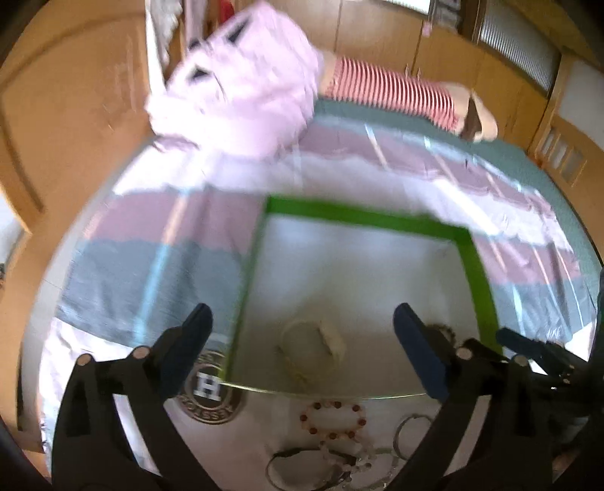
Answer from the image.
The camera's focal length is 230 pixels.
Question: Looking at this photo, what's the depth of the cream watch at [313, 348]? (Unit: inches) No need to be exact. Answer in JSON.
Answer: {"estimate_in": 9}

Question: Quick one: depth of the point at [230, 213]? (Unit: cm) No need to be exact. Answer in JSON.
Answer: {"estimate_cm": 34}

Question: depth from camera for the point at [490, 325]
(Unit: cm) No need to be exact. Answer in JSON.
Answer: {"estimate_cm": 19}

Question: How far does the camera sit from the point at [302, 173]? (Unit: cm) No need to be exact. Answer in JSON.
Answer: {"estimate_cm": 42}

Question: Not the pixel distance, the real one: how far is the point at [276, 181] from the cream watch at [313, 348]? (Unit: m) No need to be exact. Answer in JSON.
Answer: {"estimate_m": 0.28}

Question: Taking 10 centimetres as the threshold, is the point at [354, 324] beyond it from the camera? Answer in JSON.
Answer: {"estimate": true}

